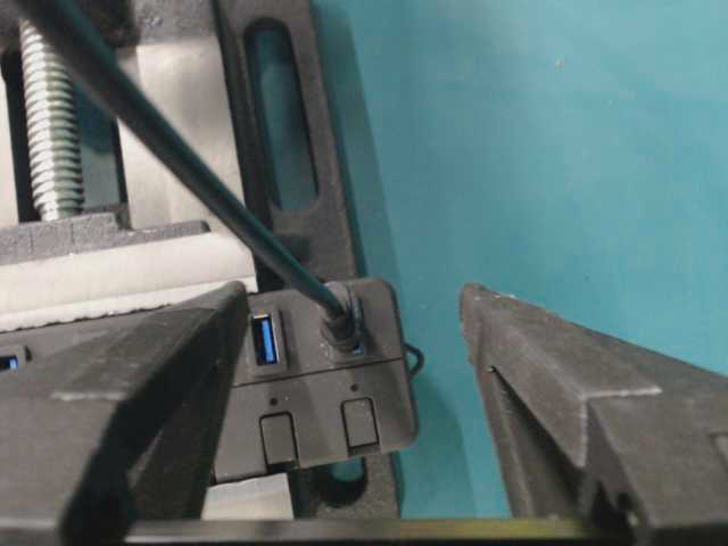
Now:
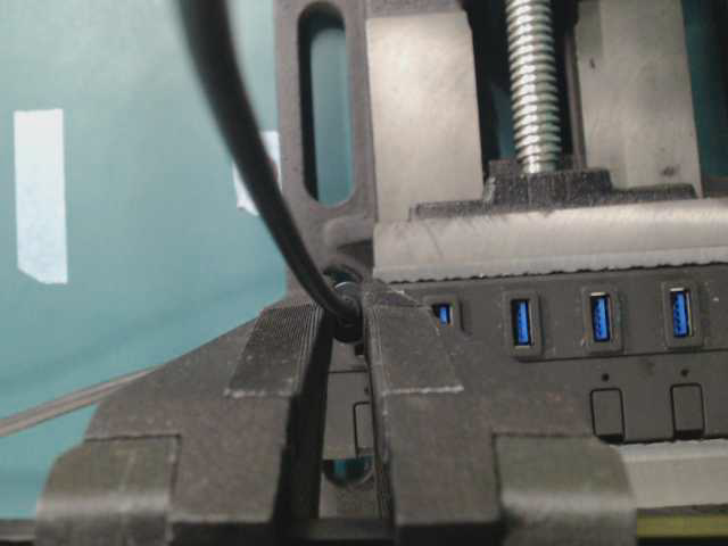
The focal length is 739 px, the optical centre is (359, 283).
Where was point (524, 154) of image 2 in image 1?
[41, 202]
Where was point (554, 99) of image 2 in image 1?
[72, 146]
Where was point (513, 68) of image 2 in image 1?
[28, 115]
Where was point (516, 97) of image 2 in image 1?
[32, 144]
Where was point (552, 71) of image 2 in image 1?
[70, 118]
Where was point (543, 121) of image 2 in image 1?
[59, 167]
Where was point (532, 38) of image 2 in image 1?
[48, 84]
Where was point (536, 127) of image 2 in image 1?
[52, 174]
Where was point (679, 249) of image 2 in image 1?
[184, 286]
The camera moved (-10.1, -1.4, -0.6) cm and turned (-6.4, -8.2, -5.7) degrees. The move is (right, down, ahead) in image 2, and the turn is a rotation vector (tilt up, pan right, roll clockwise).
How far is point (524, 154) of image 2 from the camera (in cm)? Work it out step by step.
Match in image 1: (41, 202)
Lens distortion: small
Corrected for the turn = (41, 202) rotated by (6.4, 8.2, 5.7) degrees = (168, 98)
Shift in x = 168 − 524 = -356 px
Pixels from centre = 168 − 359 = -191 px
Depth = (focal length × move right − pixels from centre × move ahead) / shift = (739 × (-10.1) − (-191) × (-0.6)) / (-356) = (-7463.9 − 114.6) / (-356) = -7578.5 / (-356) = 21.3 cm
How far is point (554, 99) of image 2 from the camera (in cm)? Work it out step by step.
Match in image 1: (72, 146)
Lens distortion: small
Corrected for the turn = (72, 146) rotated by (6.4, 8.2, 5.7) degrees = (200, 44)
Shift in x = 200 − 554 = -354 px
Pixels from centre = 200 − 359 = -159 px
Depth = (focal length × move right − pixels from centre × move ahead) / shift = (739 × (-10.1) − (-159) × (-0.6)) / (-354) = (-7463.9 − 95.4) / (-354) = -7559.3 / (-354) = 21.4 cm
